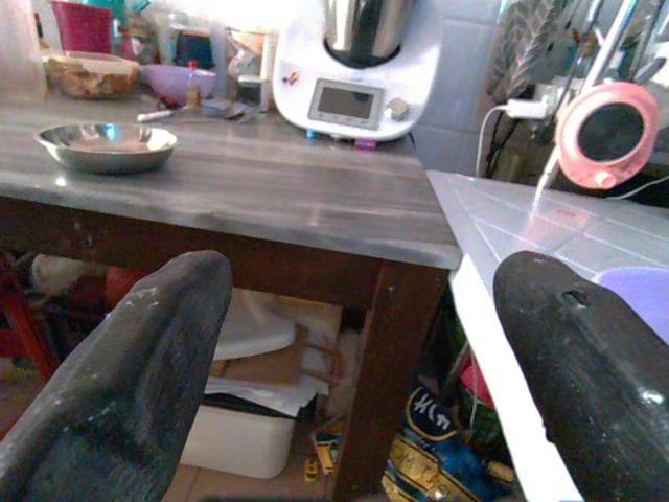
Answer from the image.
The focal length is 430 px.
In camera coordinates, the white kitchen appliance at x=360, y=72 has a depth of 75.6 cm.
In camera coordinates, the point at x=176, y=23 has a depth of 92.3 cm.
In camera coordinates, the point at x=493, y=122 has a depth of 94.6 cm.
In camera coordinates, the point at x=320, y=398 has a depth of 85.8 cm.
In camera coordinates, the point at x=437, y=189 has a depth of 59.1 cm.
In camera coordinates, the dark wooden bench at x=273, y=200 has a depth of 43.6 cm.
